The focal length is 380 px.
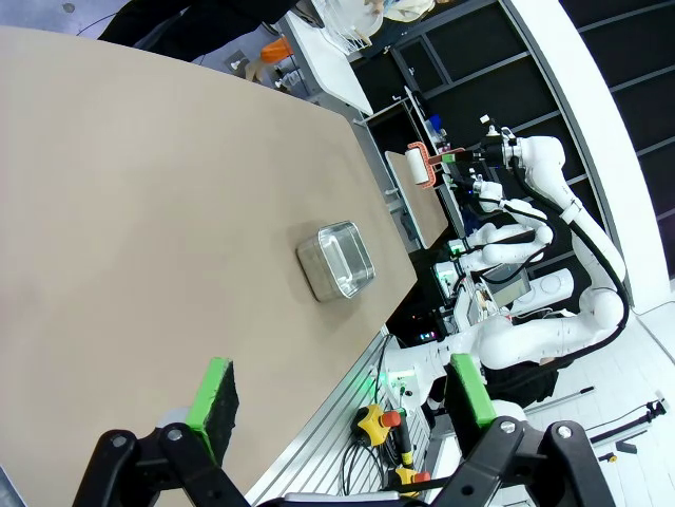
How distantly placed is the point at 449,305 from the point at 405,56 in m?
2.989

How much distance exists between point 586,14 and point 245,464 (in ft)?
15.732

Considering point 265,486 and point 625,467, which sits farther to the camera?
point 625,467

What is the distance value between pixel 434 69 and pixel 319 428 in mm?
4026

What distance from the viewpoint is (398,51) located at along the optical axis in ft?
12.502

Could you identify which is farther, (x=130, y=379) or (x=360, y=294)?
(x=360, y=294)

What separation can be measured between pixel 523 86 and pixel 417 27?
1320 millimetres

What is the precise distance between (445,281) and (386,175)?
2.350 feet

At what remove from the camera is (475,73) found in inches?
140.57

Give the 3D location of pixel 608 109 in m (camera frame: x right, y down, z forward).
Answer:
(2.873, -1.589, 3.106)

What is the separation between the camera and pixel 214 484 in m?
0.081

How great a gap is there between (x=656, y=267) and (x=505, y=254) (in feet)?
9.494

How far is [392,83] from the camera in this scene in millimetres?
3970

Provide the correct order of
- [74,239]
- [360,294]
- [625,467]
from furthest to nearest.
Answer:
[625,467] > [360,294] > [74,239]

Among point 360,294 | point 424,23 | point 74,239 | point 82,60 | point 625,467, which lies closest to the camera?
point 74,239

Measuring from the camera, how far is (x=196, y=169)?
492mm

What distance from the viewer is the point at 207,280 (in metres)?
0.442

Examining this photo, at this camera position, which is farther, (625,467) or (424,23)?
(424,23)

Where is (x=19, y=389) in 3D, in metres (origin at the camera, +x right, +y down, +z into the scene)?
(-0.245, 0.100, 0.210)

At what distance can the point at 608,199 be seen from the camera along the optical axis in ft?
10.975

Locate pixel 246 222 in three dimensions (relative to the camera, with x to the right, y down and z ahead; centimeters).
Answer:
(-13.3, -5.5, 55.2)

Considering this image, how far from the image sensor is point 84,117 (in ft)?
1.133

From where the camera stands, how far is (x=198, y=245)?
0.450 metres
